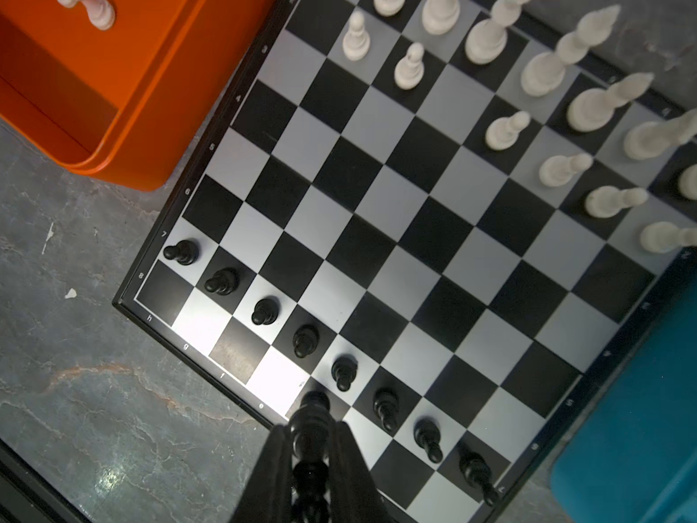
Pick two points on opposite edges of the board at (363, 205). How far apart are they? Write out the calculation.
Physical size ≈ 27.6 cm
Edges: (217, 112), (616, 365)
Apparent size = √((616 - 217)² + (365 - 112)²) = 472 px
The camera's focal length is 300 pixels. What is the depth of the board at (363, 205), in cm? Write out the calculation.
Distance = focal length × physical size / apparent size = 300 × 27.6 / 472 = 17.5 cm
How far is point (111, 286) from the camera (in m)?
0.227
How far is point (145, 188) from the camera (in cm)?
20.9
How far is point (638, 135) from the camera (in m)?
0.155
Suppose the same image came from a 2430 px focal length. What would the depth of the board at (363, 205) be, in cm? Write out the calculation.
Distance = focal length × physical size / apparent size = 2430 × 27.6 / 472 = 142.1 cm
